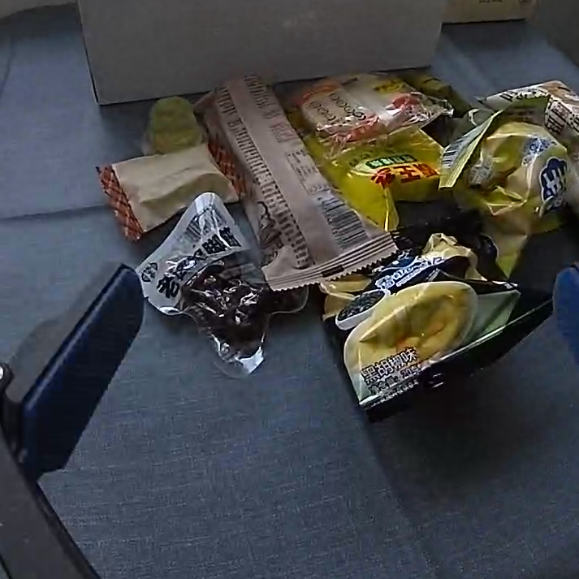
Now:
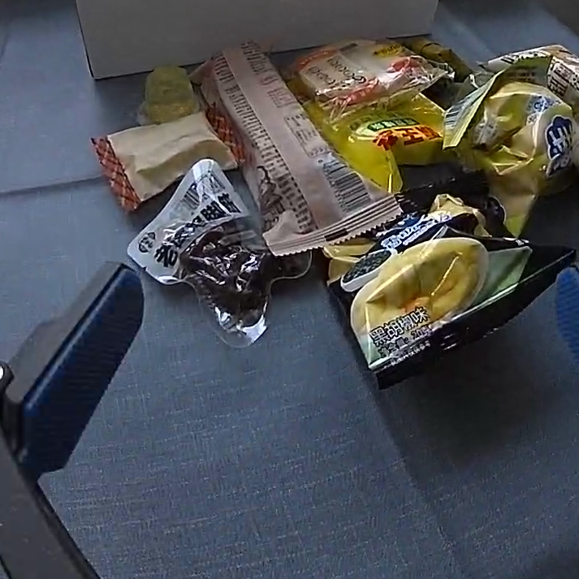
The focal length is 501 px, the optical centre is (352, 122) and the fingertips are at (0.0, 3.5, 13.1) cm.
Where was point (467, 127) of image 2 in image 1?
[463, 168]
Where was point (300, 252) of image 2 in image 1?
[298, 288]
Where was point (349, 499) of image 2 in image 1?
[338, 522]
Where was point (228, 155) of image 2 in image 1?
[229, 188]
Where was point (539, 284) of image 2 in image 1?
[527, 325]
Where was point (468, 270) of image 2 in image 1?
[458, 313]
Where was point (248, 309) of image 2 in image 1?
[245, 341]
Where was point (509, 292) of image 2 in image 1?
[497, 334]
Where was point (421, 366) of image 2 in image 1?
[409, 403]
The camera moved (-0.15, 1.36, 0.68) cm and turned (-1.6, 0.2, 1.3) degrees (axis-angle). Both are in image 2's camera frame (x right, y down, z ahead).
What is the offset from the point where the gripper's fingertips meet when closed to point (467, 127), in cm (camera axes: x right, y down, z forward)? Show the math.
Same point in image 1: (463, 168)
Lens distortion: small
With the camera's turn undone = (463, 168) rotated by (1.6, -0.2, -1.3) degrees = (462, 151)
Parallax in y = 151 - 127 = 24 px
Pixels from centre = 151 - 122 = 29 px
Depth = (focal length * move down - pixels from centre * move ahead) / parallax = (501 * 1.36 - 29 * 0.68) / 24 = (681.36 - 19.72) / 24 = 661.64 / 24 = 27.6 cm
Right of the camera = (x - centre x) * depth / focal length = (467 - 352) * 27.6 / 501 = 6.3 cm
Down from the camera = (y - centre y) * depth / focal length = (127 - 122) * 27.6 / 501 = 0.3 cm
Offset = (right, down, depth) - fingertips = (6.3, 0.3, 27.6) - (0.0, 3.5, 13.1) = (6.3, -3.2, 14.5) cm
If I closed now, would that point be between the fingertips? no
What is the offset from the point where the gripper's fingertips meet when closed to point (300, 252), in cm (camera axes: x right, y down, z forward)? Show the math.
Same point in image 1: (298, 288)
Lens distortion: too large to triangulate
Estimated depth: about 23.9 cm
Right of the camera: about -2.5 cm
Down from the camera: about 6.4 cm
Offset = (right, down, depth) - fingertips = (-2.5, 6.4, 23.9) - (0.0, 3.5, 13.1) = (-2.5, 2.9, 10.8) cm
If I closed now, would that point be between the fingertips? no
